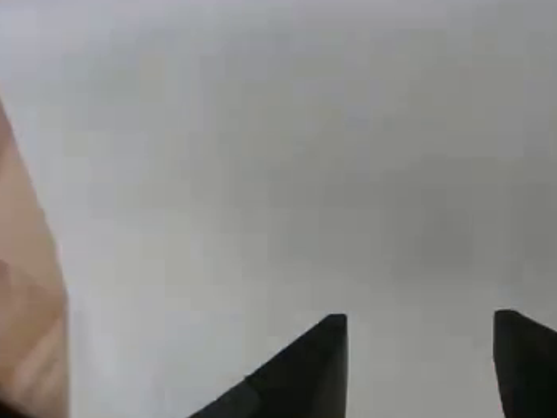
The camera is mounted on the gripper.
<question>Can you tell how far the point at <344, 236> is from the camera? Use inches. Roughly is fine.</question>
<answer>6</answer>
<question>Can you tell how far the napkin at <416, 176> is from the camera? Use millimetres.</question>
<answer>130</answer>
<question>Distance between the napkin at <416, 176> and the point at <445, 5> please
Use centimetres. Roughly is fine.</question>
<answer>4</answer>
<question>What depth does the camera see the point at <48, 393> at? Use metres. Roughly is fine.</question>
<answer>0.20</answer>
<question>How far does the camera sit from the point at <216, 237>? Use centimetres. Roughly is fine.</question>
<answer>15</answer>
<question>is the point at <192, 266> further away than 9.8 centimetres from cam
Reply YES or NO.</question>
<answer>YES</answer>
